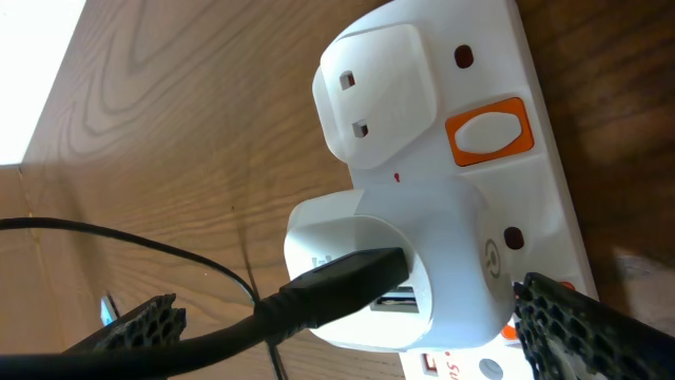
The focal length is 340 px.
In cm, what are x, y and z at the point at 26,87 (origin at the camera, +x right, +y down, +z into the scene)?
(-47.4, -15.6, 52.3)

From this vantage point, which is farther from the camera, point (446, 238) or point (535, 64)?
point (535, 64)

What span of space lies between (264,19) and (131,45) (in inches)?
7.66

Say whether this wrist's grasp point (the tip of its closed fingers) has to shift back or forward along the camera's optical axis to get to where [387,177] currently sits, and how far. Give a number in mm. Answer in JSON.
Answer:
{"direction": "forward", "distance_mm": 26}

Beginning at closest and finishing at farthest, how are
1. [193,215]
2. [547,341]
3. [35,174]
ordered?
[547,341] → [193,215] → [35,174]

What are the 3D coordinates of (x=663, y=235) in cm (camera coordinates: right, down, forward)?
(9.2, 1.3, 9.5)

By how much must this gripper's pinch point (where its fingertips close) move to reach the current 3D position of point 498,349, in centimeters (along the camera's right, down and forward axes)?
(5.1, 1.5, 1.0)

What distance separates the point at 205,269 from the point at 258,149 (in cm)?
13.4

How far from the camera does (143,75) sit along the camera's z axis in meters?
0.303

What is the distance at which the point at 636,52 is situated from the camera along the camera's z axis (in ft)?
0.303

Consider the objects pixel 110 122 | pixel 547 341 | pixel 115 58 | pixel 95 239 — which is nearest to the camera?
pixel 547 341

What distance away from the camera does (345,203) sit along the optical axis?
0.099m

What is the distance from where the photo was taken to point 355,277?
0.069m

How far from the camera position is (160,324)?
0.092m

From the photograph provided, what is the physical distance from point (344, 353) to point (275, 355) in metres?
0.068

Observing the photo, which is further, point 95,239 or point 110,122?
point 95,239

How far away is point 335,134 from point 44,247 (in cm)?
105.7

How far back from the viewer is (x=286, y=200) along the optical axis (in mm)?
202

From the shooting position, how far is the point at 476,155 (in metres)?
0.101

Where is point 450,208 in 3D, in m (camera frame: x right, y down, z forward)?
(0.028, 0.005, 0.081)

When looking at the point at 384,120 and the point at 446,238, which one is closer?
the point at 446,238

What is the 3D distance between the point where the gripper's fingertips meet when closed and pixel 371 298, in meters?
0.028

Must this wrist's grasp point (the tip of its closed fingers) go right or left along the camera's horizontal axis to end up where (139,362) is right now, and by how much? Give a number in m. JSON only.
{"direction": "left", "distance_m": 0.028}

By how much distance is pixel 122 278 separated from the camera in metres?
0.453

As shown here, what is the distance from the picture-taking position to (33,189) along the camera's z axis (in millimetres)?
835

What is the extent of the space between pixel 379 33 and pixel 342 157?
1.76 inches

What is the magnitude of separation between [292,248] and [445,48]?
0.078 m
